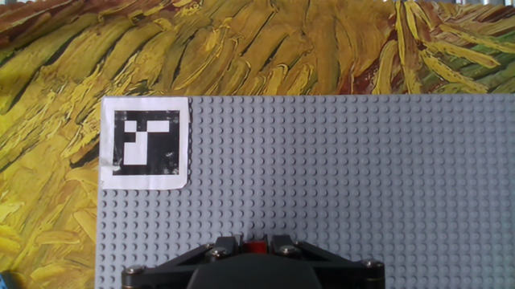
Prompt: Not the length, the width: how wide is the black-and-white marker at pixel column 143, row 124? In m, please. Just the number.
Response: 0.066

